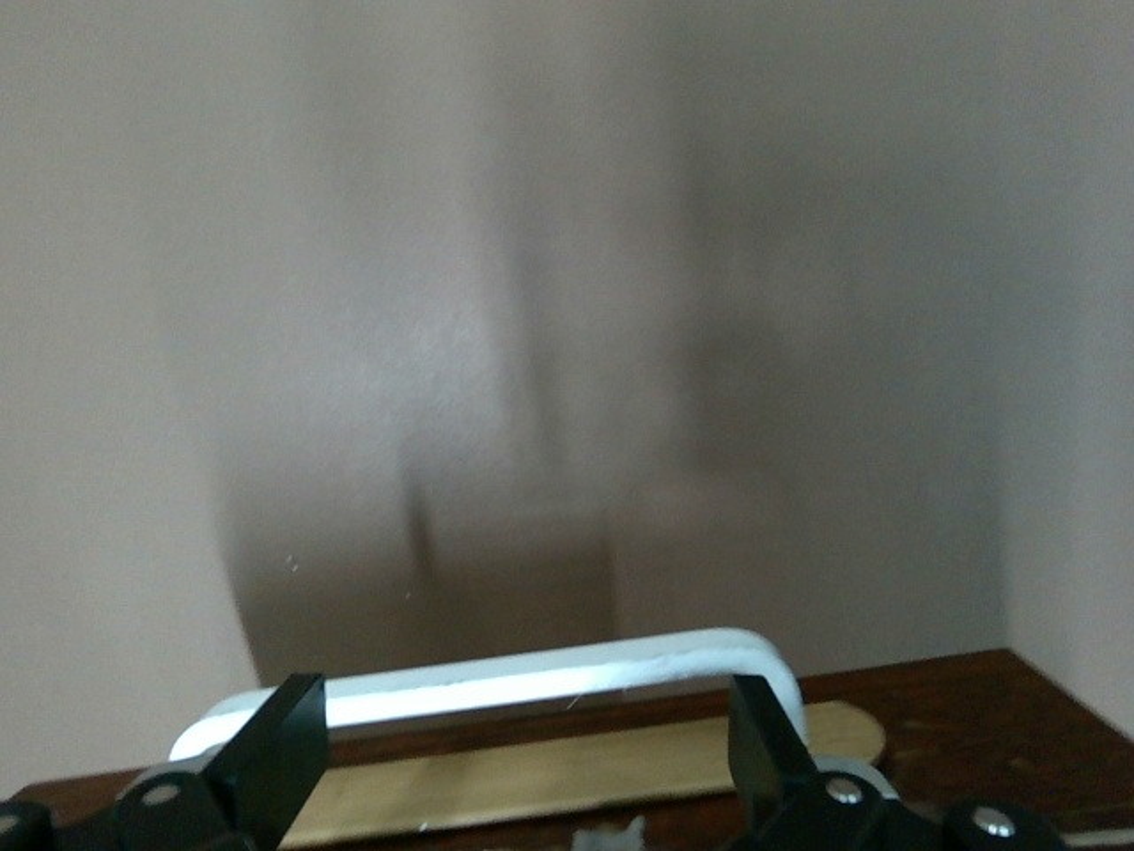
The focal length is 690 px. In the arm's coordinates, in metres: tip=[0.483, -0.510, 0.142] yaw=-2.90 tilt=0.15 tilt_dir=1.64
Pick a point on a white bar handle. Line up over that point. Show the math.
White bar handle: at (415, 692)
Going straight down, the gripper lands at: (533, 667)
Offset right in the picture: about -0.030 m
Offset up in the picture: about -0.006 m
Picture right, in the arm's axes = (cos(yaw), sin(yaw)) = (cos(-2.90), sin(-2.90)) = (-0.971, -0.239)
Picture up, in the arm's axes = (-sin(yaw), cos(yaw)) = (0.239, -0.971)
Move = offset right * picture right + offset up * picture up = -0.030 * (-0.971, -0.239) + (-0.006) * (0.239, -0.971) = (0.028, 0.013) m
New position = tip + move = (0.483, -0.510) + (0.028, 0.013) = (0.511, -0.497) m
Distance to move = sqrt(0.028^2 + 0.013^2) = 0.031 m
Lined up already (within 0.02 m)? 0.031 >= 0.02, so no
